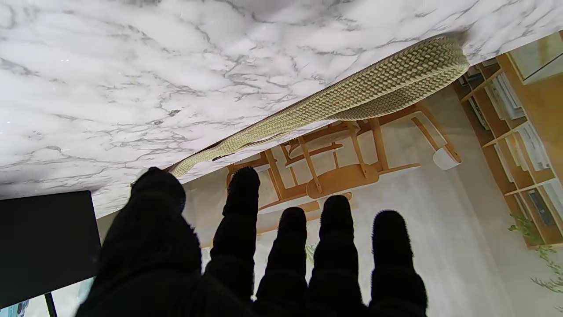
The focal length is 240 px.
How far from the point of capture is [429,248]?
1.712 ft

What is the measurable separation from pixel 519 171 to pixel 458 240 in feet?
0.635

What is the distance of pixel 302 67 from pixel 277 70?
0.079 ft

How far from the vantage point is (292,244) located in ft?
0.450

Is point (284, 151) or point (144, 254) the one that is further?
point (284, 151)

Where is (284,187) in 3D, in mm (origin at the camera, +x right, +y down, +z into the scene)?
(21, 51, 641)

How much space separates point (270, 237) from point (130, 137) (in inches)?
17.88

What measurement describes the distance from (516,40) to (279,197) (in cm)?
50.9

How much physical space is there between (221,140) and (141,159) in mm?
115

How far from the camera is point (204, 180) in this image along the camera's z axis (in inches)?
28.92

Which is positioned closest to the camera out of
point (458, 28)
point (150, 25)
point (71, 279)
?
point (150, 25)

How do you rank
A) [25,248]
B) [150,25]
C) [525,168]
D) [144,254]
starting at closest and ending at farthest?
[144,254], [150,25], [25,248], [525,168]

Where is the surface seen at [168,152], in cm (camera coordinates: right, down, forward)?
(-15.4, -2.2, 34.4)

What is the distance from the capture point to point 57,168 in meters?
0.284

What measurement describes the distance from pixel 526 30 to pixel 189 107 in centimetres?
38.4

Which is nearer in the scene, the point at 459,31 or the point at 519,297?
the point at 459,31

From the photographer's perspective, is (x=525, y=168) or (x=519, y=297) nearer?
(x=519, y=297)

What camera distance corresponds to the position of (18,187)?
30.9cm

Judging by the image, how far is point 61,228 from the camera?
1.237 ft

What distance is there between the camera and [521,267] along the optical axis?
18.52 inches

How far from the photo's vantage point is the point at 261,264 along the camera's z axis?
2.062ft

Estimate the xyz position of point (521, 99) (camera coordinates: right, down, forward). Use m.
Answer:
(0.539, -0.151, 0.518)

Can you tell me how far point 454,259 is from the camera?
506 mm
